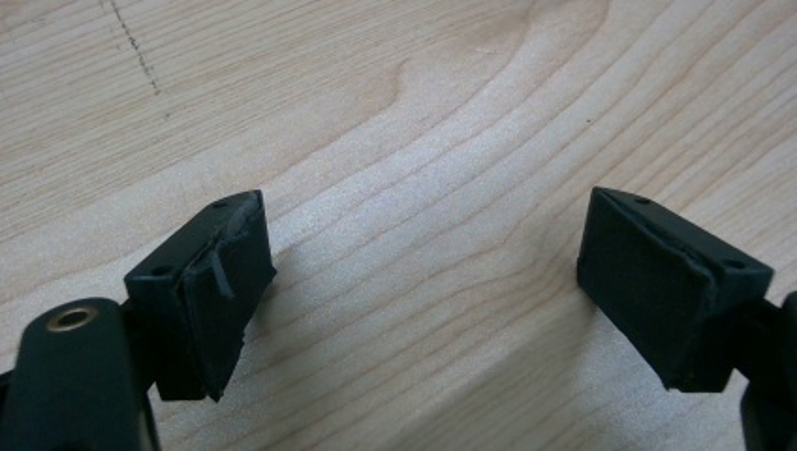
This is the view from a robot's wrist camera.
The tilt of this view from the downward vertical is 24 degrees.
